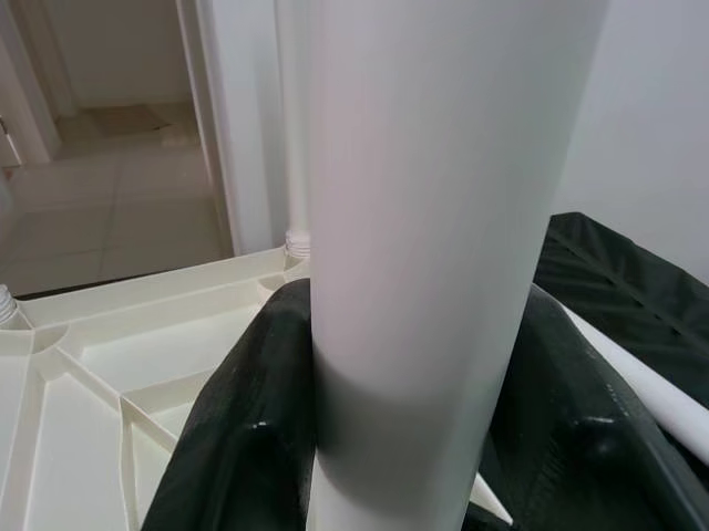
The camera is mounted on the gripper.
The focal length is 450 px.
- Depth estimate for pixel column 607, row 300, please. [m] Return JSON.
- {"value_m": 0.511}
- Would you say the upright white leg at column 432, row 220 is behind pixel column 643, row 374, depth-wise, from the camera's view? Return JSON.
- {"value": false}
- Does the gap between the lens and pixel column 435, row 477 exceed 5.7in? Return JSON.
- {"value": false}
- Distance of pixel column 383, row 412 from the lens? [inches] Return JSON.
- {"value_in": 2.5}
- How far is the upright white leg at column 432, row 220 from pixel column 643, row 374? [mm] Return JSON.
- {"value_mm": 418}
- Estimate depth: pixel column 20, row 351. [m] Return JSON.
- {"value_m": 0.411}
